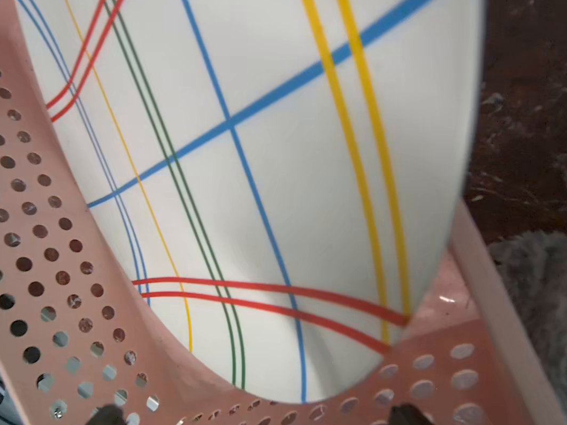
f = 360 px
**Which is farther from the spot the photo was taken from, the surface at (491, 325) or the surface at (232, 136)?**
surface at (232, 136)

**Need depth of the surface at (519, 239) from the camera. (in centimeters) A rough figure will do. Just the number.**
14

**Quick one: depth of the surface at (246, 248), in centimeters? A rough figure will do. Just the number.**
13

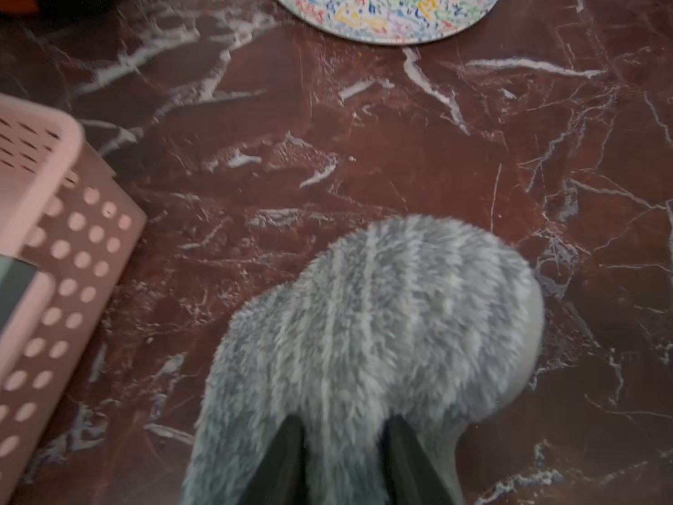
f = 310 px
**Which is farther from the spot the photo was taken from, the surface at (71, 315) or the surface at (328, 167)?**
surface at (328, 167)

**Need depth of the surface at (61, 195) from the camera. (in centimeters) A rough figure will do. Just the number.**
16

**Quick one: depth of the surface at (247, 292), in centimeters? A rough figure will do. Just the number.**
22

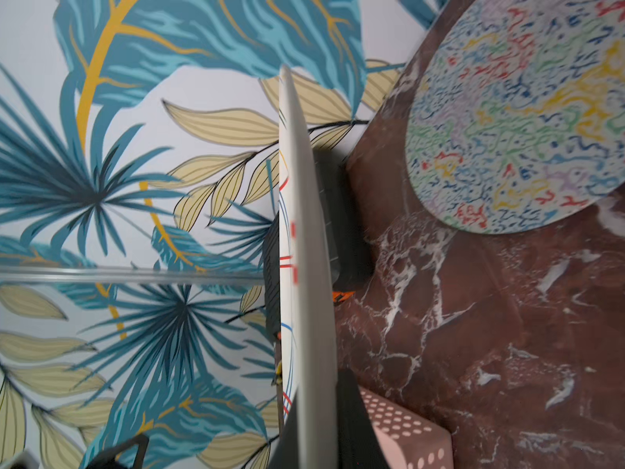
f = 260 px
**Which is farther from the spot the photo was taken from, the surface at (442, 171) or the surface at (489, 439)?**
surface at (442, 171)

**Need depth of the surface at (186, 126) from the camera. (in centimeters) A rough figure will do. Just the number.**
49

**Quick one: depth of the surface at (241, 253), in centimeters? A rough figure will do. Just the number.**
85

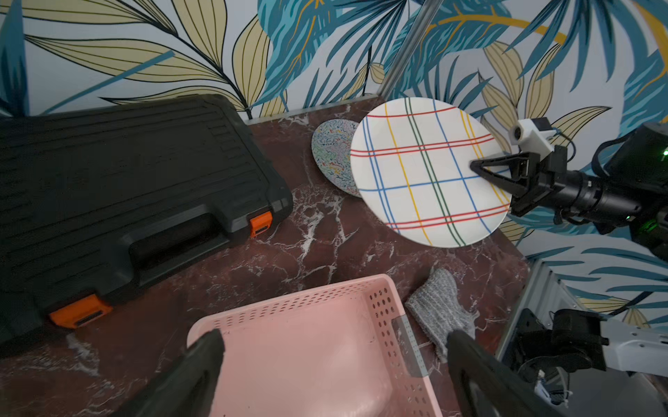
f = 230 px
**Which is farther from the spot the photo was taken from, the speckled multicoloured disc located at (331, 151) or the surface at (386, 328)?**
speckled multicoloured disc located at (331, 151)

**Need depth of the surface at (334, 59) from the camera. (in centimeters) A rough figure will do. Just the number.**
63

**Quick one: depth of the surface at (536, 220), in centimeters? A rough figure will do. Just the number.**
69

